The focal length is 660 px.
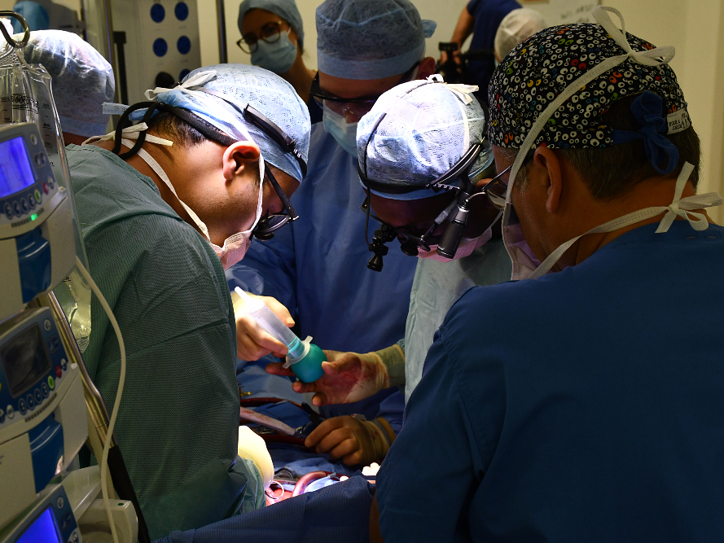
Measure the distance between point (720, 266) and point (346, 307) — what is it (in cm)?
162

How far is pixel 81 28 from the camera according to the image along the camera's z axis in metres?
3.21

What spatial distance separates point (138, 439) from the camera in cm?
119

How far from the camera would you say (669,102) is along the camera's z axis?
1.01 metres

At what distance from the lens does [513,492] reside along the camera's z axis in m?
0.89

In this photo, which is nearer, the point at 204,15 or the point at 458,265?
the point at 458,265

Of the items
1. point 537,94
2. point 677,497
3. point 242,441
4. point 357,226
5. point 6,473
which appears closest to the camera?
point 6,473

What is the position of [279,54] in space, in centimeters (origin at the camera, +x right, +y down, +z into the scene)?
(-40, -105, 318)

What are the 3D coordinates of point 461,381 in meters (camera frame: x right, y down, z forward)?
(0.14, 0.15, 0.92)

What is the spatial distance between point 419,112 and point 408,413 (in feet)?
3.02

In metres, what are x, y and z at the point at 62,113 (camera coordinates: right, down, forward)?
(-1.21, -0.64, 2.69)

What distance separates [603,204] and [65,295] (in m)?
0.82

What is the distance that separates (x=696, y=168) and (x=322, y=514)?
3.07 feet

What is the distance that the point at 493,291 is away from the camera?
3.10 feet

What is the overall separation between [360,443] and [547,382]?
1139 millimetres

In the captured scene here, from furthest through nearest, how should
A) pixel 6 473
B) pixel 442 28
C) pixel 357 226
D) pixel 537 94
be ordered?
pixel 442 28
pixel 357 226
pixel 537 94
pixel 6 473

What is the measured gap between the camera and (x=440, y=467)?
94cm

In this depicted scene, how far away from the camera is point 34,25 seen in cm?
315

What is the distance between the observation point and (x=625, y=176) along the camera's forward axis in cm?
100

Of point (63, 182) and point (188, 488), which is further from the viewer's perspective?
point (188, 488)

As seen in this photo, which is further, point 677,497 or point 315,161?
point 315,161

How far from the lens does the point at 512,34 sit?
8.52 ft

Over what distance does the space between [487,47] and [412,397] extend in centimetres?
222
